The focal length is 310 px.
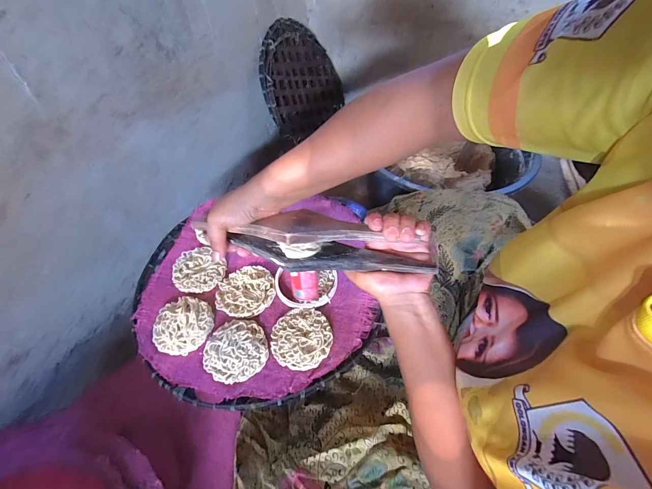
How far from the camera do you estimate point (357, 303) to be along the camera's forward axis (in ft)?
1.420

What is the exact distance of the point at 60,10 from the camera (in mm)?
405

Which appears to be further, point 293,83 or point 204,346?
point 293,83

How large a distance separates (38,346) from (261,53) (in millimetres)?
746

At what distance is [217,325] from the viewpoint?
0.407 metres

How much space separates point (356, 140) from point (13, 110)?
43.0 cm

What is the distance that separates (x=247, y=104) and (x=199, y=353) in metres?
0.671

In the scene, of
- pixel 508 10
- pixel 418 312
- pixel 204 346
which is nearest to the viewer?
pixel 418 312

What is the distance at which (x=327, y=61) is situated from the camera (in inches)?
38.52

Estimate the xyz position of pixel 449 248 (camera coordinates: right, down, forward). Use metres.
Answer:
(0.193, 0.007, 0.488)

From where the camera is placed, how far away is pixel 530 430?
0.671 feet

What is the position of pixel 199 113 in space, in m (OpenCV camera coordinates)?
(-0.271, -0.282, 0.670)

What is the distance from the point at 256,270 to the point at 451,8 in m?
0.839

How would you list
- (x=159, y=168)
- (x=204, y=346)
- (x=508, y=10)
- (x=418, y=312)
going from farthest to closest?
(x=508, y=10), (x=159, y=168), (x=204, y=346), (x=418, y=312)

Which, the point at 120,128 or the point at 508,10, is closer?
the point at 120,128

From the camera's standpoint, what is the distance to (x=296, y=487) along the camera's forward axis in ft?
1.035

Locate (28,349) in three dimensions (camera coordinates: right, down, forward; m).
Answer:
(-0.466, 0.165, 0.489)

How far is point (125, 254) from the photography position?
58.8cm

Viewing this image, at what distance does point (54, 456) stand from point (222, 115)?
68.5 cm

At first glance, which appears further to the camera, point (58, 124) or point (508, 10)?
point (508, 10)

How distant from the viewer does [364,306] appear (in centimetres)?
43.0

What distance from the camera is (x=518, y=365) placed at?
0.245 m

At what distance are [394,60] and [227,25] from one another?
524mm
